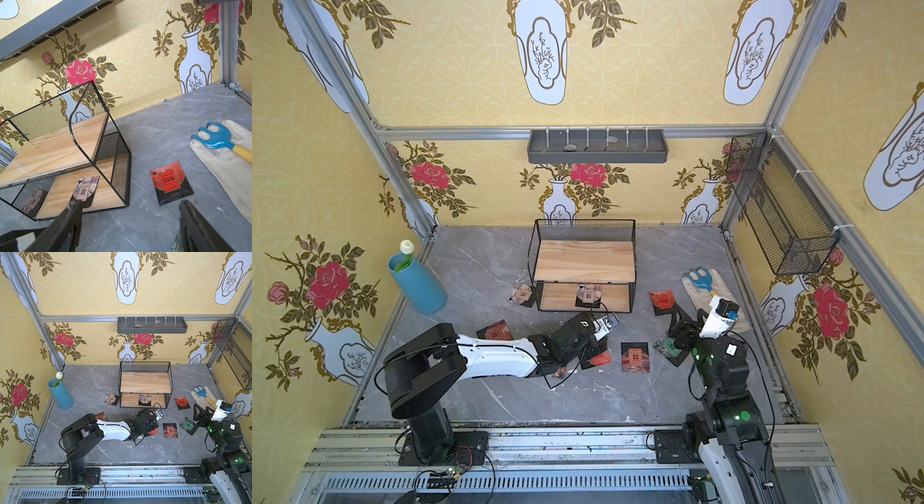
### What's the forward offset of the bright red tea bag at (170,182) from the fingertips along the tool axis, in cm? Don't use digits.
nineteen centimetres

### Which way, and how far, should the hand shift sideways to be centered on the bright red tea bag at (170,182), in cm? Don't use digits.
ten centimetres to the right

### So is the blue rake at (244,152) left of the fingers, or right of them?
right

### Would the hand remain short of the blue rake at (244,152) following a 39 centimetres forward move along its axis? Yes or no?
no

